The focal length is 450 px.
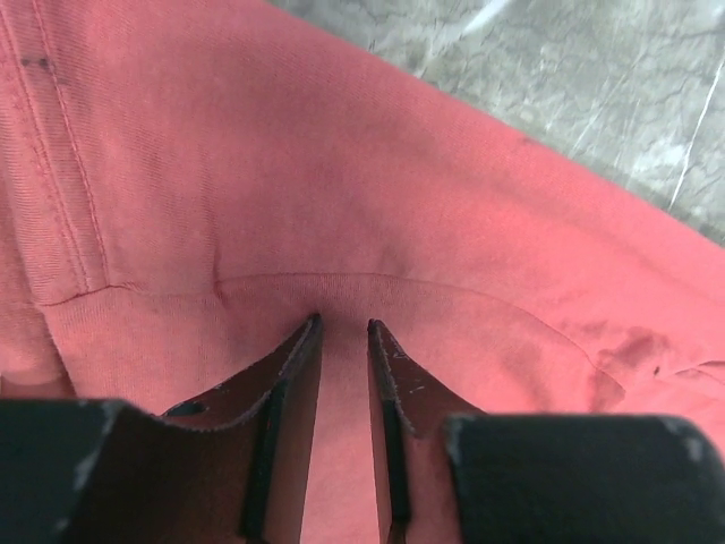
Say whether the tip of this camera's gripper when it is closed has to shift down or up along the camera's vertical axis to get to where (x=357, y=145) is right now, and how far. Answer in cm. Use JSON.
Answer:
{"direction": "up", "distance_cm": 5.7}

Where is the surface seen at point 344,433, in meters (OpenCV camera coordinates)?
(-0.006, 0.064, 0.178)

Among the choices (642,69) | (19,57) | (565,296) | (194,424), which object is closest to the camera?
(194,424)

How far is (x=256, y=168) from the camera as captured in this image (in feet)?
0.42

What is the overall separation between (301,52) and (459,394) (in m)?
0.09

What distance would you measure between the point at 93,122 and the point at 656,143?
0.19 metres

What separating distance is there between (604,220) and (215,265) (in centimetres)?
14.7

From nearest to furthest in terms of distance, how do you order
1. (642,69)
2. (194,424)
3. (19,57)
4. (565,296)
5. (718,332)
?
1. (194,424)
2. (19,57)
3. (642,69)
4. (565,296)
5. (718,332)

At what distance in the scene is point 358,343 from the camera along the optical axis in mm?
164

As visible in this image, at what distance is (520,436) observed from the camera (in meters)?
0.04

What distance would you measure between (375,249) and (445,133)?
0.04 m

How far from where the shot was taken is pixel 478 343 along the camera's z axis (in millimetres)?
183

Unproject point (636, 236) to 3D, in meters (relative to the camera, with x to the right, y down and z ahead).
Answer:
(0.114, -0.016, 0.182)

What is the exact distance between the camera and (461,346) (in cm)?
18.0

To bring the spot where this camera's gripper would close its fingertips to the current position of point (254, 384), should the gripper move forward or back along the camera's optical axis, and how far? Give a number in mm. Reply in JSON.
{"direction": "back", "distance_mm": 58}

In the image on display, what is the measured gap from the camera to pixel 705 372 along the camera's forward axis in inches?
9.04

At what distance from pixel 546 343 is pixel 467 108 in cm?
11.1

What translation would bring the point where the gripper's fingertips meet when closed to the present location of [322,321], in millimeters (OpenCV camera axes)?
(-7, -2, 4)

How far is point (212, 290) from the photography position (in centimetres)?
14.1

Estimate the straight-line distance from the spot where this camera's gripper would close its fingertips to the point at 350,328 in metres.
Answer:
0.01

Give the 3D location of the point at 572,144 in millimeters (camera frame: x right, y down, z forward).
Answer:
(77, -47, 159)

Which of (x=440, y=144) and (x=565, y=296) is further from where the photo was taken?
(x=565, y=296)

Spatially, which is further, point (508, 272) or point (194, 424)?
point (508, 272)

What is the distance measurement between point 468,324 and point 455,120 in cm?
8.0

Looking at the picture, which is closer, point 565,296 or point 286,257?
point 286,257

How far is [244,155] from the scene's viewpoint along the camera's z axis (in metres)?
0.13

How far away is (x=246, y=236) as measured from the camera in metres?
0.14
